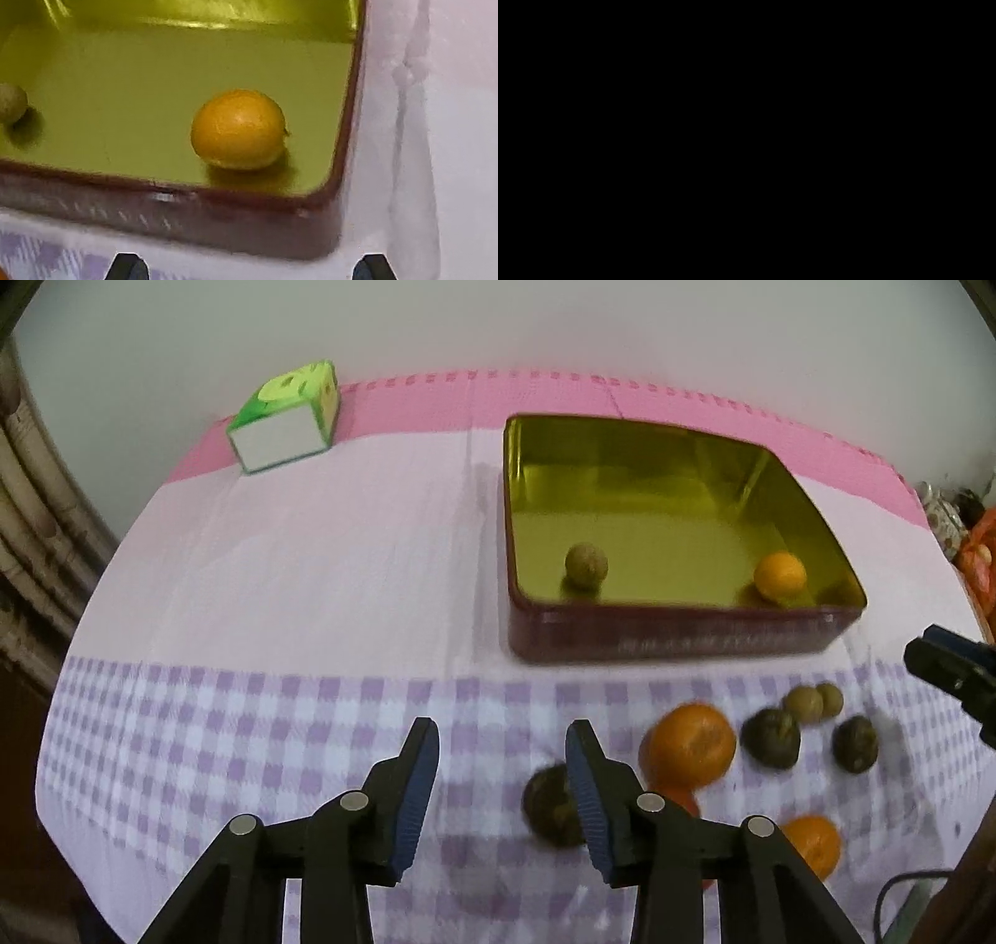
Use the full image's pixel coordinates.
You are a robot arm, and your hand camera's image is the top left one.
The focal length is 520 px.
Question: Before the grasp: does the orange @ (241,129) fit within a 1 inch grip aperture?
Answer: No.

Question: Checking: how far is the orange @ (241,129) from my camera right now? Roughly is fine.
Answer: Around 8 inches.

